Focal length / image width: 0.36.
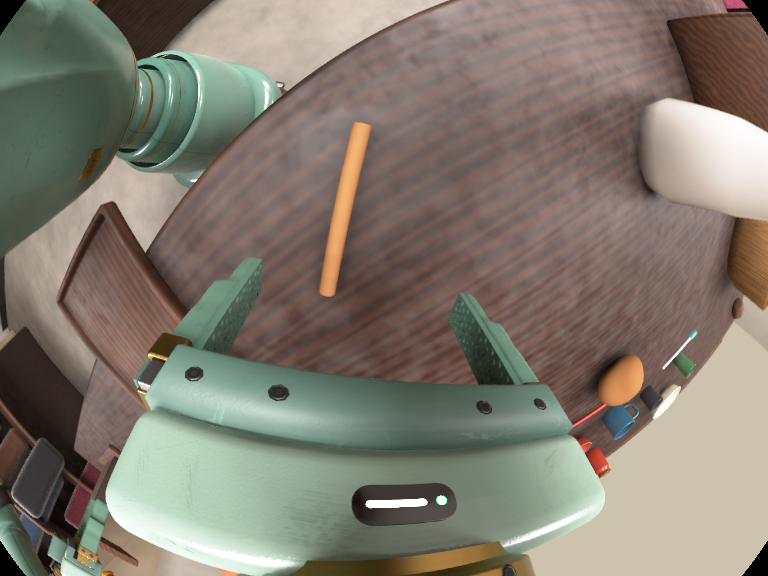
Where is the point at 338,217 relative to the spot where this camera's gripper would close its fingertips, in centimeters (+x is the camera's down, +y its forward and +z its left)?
(-7.7, 13.5, 3.6)

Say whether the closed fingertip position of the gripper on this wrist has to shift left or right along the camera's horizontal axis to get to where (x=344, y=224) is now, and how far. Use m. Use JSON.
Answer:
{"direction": "left", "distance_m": 0.030}

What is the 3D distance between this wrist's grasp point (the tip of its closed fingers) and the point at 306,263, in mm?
196

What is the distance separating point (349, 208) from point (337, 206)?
13 millimetres

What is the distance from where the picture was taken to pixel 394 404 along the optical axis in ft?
0.196

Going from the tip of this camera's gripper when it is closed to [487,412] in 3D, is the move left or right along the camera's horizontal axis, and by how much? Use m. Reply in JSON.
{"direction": "right", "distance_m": 0.039}

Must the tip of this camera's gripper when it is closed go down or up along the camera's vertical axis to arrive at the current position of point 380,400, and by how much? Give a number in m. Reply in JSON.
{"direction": "down", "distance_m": 0.024}

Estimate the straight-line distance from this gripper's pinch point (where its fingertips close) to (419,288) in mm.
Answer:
213

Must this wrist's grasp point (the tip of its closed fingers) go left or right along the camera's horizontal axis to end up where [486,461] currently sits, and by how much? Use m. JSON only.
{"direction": "right", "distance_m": 0.034}

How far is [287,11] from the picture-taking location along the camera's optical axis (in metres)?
0.656

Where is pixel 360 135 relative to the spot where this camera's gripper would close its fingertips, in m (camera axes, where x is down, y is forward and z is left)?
(-0.155, 0.097, 0.011)

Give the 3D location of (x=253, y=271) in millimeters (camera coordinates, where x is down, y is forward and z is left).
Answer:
(-8, 123, 63)

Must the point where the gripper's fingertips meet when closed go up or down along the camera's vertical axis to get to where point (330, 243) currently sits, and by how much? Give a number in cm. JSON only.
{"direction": "up", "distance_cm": 5.1}

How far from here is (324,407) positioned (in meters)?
0.054

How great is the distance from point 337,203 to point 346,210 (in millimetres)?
12

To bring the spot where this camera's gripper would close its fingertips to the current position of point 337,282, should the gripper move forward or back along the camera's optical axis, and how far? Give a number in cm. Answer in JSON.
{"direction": "forward", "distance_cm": 19.1}

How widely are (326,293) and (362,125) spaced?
0.194 metres

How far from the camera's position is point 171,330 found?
34.0 cm

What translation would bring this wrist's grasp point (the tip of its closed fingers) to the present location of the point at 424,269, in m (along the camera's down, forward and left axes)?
(-0.025, 0.193, -0.063)

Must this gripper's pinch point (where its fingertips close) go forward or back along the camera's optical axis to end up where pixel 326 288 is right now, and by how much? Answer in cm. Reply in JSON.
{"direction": "forward", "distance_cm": 17.1}
